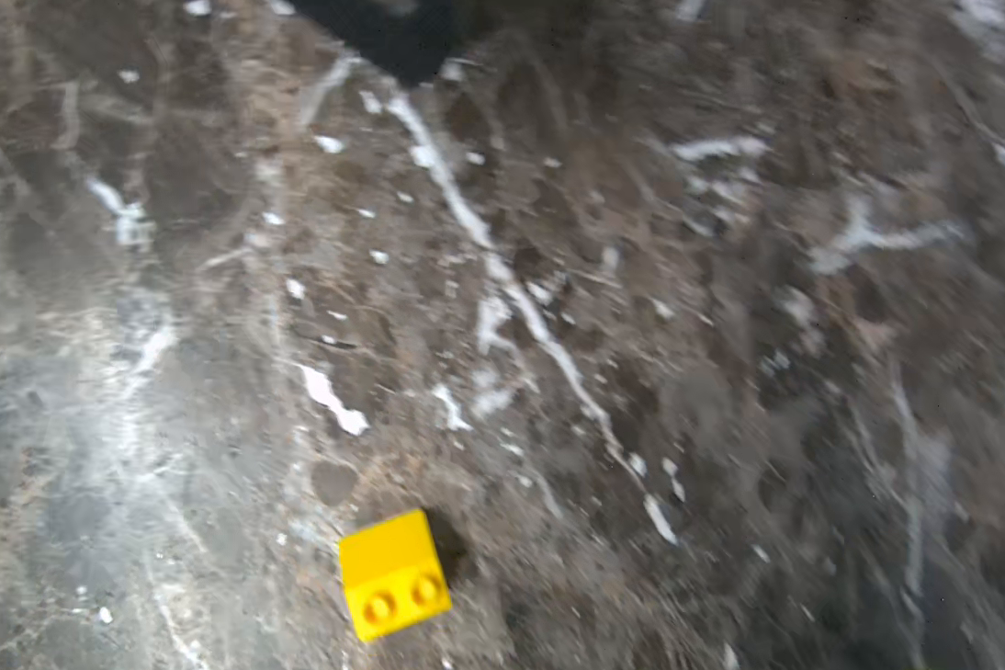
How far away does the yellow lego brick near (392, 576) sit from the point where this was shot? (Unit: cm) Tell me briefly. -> The yellow lego brick near (392, 576) has a depth from the camera of 20.5cm.
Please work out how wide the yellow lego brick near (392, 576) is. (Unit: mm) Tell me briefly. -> The true width of the yellow lego brick near (392, 576) is 32mm.
